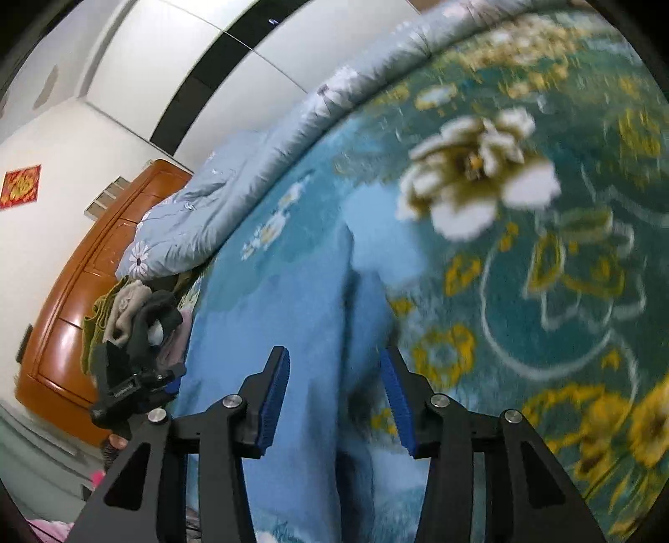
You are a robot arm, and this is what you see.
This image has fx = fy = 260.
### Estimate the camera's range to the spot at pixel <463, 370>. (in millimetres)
Approximately 117 mm.

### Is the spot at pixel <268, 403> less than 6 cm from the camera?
no

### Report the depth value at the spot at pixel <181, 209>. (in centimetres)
88.5 cm from the camera.

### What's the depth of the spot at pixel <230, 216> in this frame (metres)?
That's 0.675 m.

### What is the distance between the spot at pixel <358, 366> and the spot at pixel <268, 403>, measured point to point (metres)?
That's roughly 0.074 m.

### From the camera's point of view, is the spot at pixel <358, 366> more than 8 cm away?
yes

